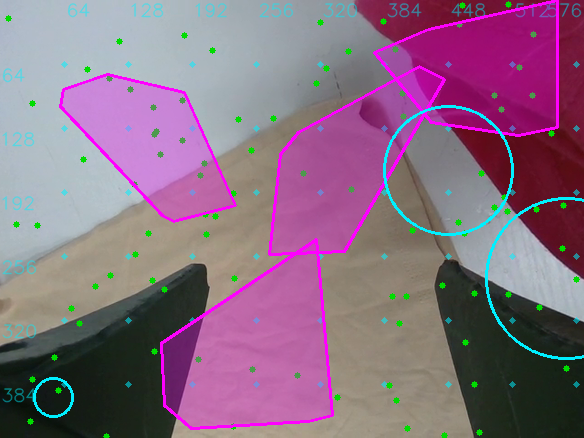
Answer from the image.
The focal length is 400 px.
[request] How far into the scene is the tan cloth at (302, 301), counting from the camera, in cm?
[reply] 26.7
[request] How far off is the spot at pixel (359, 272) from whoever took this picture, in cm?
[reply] 24.5
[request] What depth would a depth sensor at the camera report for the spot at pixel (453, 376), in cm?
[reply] 24.4
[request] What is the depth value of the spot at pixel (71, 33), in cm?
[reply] 26.7
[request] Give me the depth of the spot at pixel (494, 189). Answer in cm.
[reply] 20.2
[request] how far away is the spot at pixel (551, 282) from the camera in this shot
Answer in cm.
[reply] 20.6
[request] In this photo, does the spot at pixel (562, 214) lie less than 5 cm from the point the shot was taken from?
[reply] No.
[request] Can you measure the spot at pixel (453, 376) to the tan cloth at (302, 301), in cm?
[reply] 10.9
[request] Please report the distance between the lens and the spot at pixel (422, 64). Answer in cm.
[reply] 11.2
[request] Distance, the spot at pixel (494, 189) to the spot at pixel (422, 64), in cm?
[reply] 11.7
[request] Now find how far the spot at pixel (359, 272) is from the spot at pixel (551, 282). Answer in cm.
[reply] 10.8
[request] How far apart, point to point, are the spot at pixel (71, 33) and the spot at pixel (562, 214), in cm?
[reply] 29.8
